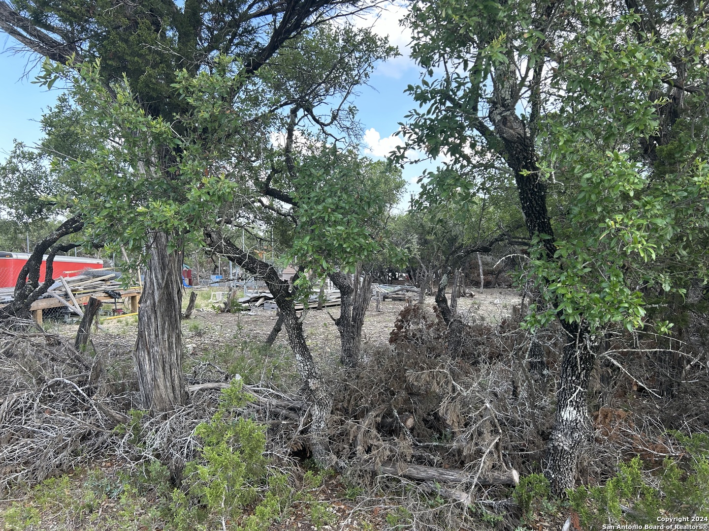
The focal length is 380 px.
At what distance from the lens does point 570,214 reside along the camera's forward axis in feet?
9.71

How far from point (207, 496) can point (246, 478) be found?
2.53 ft

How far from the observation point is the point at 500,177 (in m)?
4.58

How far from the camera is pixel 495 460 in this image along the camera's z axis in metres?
3.64

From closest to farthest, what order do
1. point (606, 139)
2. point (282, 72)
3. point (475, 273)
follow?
point (606, 139)
point (282, 72)
point (475, 273)

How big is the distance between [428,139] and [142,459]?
4299mm

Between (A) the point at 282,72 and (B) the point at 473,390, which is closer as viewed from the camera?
(B) the point at 473,390

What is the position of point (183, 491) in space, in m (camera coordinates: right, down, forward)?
(-1.66, 2.21, 3.72)

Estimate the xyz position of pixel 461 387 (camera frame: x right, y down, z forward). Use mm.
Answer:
(1160, 1320, 4133)

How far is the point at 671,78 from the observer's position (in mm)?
3414

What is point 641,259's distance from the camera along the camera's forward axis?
321 centimetres

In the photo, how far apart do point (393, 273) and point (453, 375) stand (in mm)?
22595

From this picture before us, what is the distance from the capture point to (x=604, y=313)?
2.60 meters

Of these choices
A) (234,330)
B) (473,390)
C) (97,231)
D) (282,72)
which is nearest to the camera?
(97,231)

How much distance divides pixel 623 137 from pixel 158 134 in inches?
154

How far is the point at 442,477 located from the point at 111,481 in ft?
10.9

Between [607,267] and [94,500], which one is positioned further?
[94,500]

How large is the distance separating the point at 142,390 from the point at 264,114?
3608 mm

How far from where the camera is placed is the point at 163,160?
14.4 ft

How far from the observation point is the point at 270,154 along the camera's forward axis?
489 cm

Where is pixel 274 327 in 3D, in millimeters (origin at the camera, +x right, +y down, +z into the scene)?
(-1582, 1230, 7590)

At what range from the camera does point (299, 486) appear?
392 centimetres

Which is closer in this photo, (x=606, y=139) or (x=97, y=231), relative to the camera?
(x=606, y=139)
